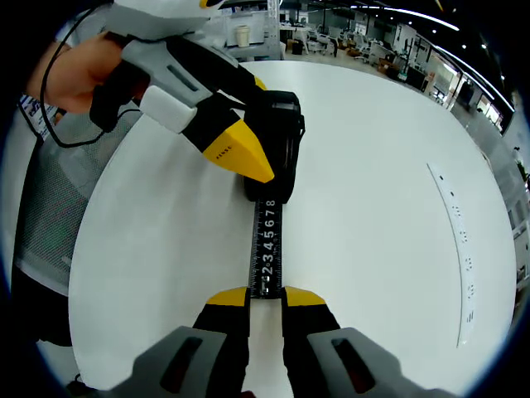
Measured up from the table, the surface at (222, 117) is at 96 mm.
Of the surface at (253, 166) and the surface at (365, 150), the surface at (253, 166) is higher.
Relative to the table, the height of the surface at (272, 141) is 64 mm.
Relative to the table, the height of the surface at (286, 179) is 37 mm.
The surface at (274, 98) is 84 mm above the table.
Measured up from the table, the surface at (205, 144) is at 85 mm.
